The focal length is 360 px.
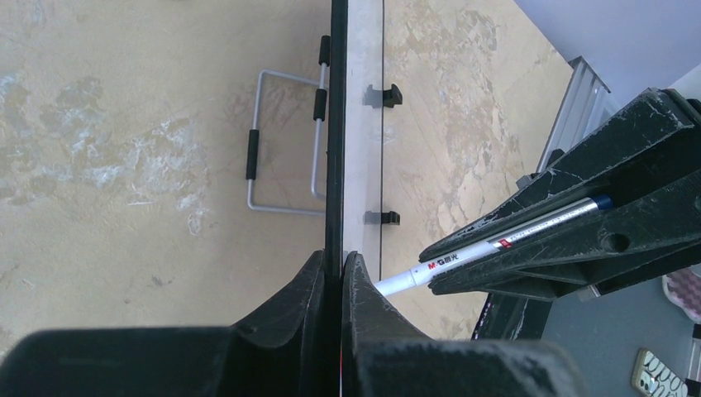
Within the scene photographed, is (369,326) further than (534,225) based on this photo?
No

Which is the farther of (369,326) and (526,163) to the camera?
(526,163)

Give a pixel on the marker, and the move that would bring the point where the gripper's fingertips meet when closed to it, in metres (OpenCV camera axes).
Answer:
(463, 255), offset (0.061, 0.002, 0.026)

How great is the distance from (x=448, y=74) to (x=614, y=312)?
0.494 m

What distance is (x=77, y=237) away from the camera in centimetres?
30.3

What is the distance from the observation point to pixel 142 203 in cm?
32.6

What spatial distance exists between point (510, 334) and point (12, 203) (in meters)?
0.572

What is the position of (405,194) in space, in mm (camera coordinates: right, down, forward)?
(63, -9, 454)

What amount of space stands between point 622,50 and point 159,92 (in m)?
0.713

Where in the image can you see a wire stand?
[252,155]

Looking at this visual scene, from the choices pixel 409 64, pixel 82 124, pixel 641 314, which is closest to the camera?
pixel 82 124

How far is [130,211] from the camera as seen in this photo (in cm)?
32.1

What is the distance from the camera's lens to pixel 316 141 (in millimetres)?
396

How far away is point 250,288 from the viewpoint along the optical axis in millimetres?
360

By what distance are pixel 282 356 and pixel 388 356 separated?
0.071 feet

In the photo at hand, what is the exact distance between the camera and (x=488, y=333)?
19.12 inches

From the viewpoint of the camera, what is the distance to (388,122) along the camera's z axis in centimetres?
45.3

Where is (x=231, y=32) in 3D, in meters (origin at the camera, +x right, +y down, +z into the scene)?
(-0.134, -0.181, 0.377)

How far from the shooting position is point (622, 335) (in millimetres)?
607
